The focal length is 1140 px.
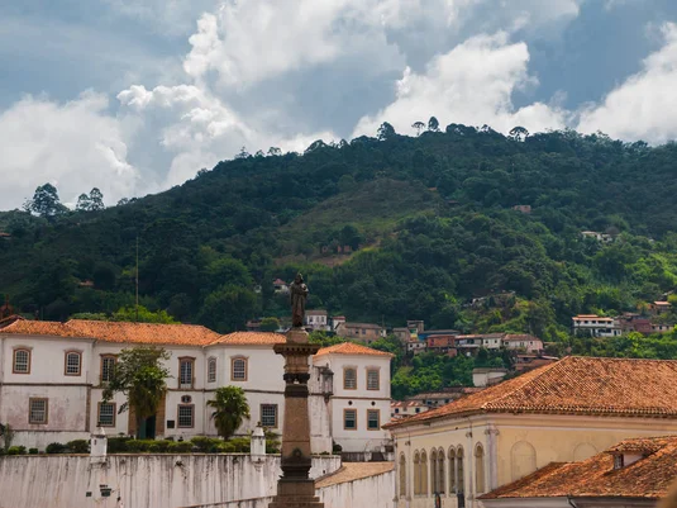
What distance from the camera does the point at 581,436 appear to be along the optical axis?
35.3 meters

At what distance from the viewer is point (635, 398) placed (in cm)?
3597

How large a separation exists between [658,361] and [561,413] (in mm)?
5914

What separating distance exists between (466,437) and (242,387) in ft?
101

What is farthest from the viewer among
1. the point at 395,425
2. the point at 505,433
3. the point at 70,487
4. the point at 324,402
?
the point at 324,402

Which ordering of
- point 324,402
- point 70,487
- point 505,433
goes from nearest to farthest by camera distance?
point 505,433 < point 70,487 < point 324,402

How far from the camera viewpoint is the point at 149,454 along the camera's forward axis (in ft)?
189

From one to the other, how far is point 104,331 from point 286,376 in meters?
40.4

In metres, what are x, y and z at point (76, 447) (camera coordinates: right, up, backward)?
(-13.79, -10.20, -59.99)

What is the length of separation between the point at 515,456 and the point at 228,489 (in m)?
26.6

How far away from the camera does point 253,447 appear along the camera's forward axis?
59.0 meters

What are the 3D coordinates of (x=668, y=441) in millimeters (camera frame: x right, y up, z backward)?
(8487, -4813, -29286)

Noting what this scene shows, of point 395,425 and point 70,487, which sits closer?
point 395,425

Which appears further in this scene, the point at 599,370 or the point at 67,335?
the point at 67,335

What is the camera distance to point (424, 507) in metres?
38.9

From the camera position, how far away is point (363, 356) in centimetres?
6875

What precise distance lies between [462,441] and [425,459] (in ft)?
10.9

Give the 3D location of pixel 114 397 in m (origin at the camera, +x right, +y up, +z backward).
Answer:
(-12.50, -7.98, -63.59)

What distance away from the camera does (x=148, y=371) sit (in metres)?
61.9

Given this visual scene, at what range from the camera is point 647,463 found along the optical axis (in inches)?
1106

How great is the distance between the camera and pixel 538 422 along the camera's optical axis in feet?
115

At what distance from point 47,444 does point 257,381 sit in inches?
481

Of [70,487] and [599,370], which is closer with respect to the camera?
[599,370]
